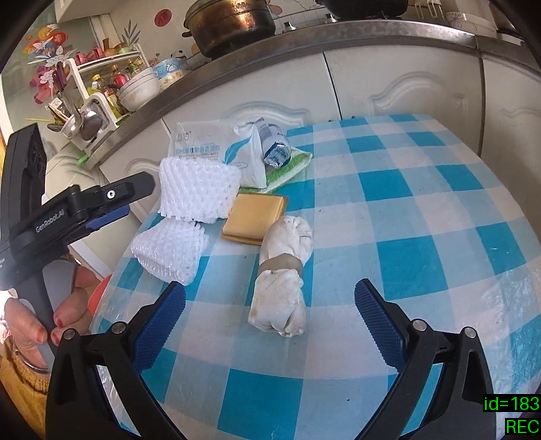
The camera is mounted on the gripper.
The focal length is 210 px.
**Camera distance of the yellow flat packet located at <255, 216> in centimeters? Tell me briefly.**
About 21.9 cm from the camera.

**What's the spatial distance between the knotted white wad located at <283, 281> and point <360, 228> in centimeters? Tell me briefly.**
roughly 9.7 cm

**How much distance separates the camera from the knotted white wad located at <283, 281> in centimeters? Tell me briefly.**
Depth: 13.3 cm.

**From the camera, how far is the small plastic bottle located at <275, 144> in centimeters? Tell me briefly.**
The camera is 23.2 cm from the small plastic bottle located at <275, 144>.

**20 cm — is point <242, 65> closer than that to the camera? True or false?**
False

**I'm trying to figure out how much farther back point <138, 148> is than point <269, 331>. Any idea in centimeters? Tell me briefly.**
Roughly 36.0 cm.

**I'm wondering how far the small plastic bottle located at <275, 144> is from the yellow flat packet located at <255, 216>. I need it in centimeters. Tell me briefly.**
9.0 cm

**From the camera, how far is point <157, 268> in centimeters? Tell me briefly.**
It's roughly 18.3 cm from the lens.

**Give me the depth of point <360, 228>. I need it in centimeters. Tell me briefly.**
It's 18.4 cm away.

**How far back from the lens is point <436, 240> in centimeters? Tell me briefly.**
Around 14.3 cm.

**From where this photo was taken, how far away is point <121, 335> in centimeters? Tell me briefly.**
It's roughly 5.6 cm from the lens.

